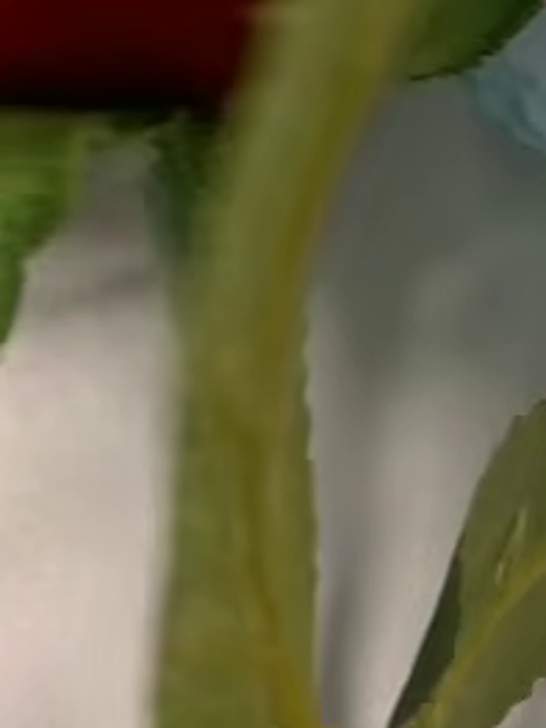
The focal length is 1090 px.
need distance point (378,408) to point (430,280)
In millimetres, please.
14 mm.
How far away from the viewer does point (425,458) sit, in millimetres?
112 mm.
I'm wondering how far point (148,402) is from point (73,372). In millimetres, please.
8 mm.
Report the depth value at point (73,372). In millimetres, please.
113 mm.
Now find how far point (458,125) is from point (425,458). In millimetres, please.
35 mm.
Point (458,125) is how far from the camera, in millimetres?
112 mm.
